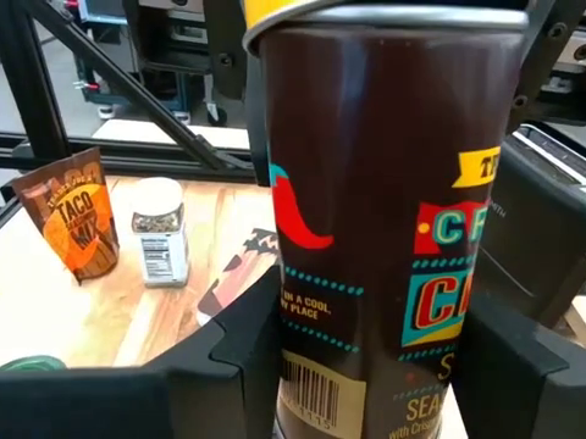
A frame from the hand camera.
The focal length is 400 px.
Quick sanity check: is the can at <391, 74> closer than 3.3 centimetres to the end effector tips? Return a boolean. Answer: false
